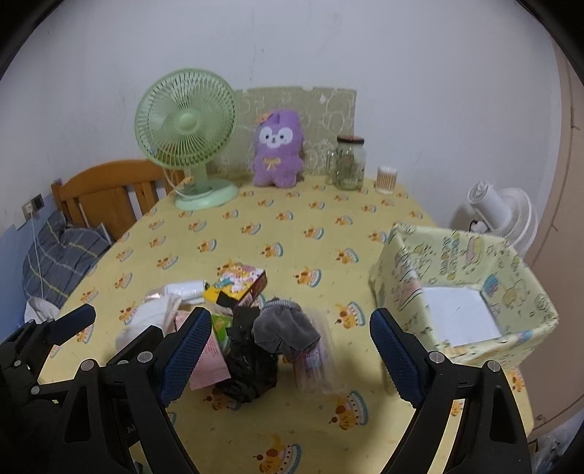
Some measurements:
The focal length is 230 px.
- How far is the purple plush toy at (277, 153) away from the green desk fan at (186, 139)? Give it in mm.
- 246 mm
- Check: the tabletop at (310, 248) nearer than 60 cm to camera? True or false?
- true
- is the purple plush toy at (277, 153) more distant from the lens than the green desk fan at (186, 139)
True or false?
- true
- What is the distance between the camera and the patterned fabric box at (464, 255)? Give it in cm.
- 22.4 cm
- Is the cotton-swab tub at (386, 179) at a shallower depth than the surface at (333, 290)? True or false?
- false
